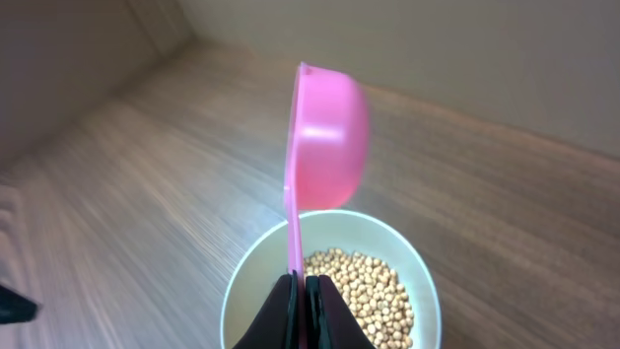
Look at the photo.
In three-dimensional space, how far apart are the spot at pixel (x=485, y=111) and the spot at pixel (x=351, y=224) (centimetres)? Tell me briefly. About 28.0 centimetres, straight-line.
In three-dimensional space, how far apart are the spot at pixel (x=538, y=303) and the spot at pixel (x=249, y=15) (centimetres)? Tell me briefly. About 64.3 centimetres, straight-line.
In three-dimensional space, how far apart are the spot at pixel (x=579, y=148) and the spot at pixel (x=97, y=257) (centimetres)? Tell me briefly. About 65.9 centimetres, straight-line.
